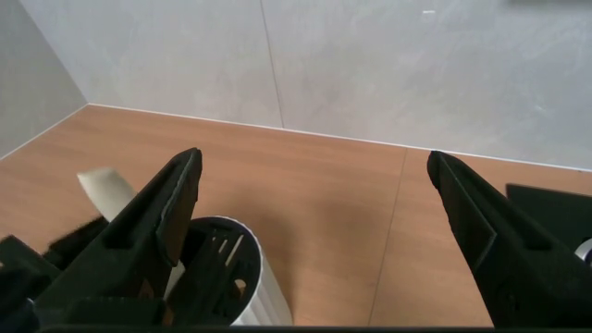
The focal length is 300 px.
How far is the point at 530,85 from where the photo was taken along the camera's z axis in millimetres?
505

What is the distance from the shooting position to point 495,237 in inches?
3.22

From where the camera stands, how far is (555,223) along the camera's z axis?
495 mm

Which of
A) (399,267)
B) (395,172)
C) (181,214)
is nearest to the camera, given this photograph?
(181,214)

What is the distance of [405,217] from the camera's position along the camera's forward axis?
54.7cm

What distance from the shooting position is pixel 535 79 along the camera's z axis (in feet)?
1.63

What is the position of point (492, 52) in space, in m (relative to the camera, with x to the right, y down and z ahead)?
(0.329, -0.188, 0.494)

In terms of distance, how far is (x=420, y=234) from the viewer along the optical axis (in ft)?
1.70

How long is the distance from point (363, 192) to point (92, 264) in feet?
1.87

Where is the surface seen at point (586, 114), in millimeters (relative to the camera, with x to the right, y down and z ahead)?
(495, -87, 503)

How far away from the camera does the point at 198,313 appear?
0.890 feet

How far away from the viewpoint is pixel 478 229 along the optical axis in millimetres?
89

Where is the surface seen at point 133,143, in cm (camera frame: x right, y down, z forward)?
(-46.6, -6.4, 87.6)

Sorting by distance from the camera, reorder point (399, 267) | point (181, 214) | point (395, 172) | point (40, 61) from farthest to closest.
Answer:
1. point (40, 61)
2. point (395, 172)
3. point (399, 267)
4. point (181, 214)

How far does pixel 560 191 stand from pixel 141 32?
3.236 feet

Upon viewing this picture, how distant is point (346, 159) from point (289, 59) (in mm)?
252

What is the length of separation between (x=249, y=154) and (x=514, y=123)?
56.5 centimetres

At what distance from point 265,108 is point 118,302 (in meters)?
0.74

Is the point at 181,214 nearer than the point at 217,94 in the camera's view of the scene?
Yes

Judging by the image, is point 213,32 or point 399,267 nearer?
point 399,267

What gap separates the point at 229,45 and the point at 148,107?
44.6cm

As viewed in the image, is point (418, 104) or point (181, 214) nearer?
point (181, 214)

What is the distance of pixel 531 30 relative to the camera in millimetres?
453
